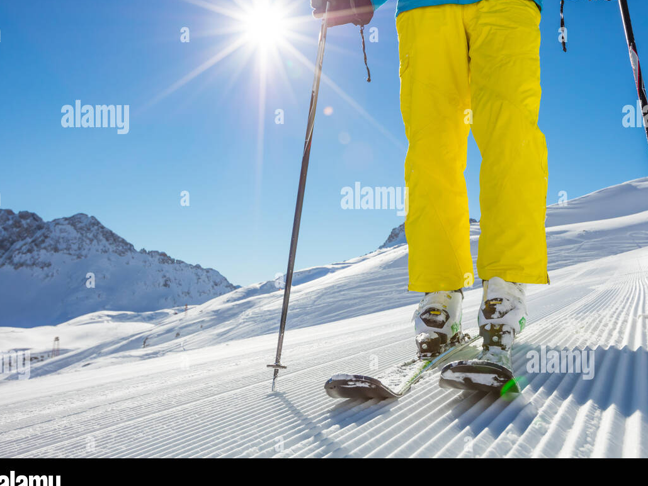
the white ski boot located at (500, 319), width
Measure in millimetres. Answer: For the white ski boot located at (500, 319), the width is 111 mm.
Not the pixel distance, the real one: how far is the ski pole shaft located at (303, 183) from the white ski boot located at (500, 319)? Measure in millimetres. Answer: The distance of the ski pole shaft located at (303, 183) from the white ski boot located at (500, 319) is about 720 mm.
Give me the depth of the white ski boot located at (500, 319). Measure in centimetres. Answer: The camera sees the white ski boot located at (500, 319) at a depth of 113.8 cm.
